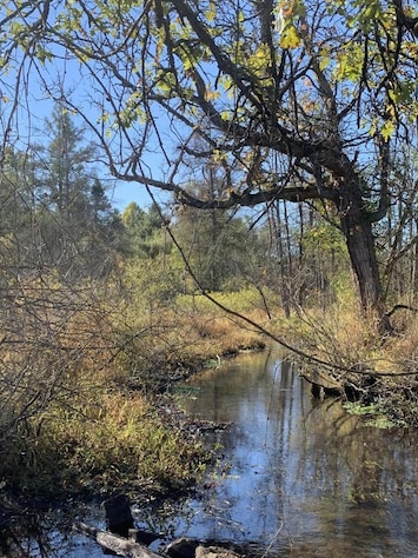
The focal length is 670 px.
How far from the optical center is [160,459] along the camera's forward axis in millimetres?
8206

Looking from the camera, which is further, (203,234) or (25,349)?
(25,349)

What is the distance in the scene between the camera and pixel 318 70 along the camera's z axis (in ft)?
13.4

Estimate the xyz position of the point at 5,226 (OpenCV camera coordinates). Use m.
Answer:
(-1.93, -0.49, 6.40)

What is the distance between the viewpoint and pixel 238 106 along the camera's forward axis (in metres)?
3.96

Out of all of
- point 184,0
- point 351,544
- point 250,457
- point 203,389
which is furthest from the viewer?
point 203,389

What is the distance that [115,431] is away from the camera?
8.49 m

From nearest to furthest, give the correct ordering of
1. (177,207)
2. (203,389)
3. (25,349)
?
(177,207) < (25,349) < (203,389)

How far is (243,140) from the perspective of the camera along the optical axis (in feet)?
12.1

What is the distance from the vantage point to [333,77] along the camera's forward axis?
4649 mm

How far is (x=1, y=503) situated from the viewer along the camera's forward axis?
22.7 ft

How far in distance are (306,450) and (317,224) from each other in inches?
216

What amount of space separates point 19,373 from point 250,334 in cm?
1825

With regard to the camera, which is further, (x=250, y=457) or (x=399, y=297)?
(x=399, y=297)

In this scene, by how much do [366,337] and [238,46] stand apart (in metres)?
10.5

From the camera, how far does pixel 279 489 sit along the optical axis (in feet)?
26.2

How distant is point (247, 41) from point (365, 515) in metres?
5.08

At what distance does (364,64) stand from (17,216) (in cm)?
360

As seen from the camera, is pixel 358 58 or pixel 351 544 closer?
pixel 358 58

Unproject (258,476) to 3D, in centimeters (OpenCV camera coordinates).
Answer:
(64, 256, 852)

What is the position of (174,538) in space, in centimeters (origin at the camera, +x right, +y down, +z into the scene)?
(-33, 253, 637)

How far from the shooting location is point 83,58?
3.36m

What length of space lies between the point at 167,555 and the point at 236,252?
2.74 metres
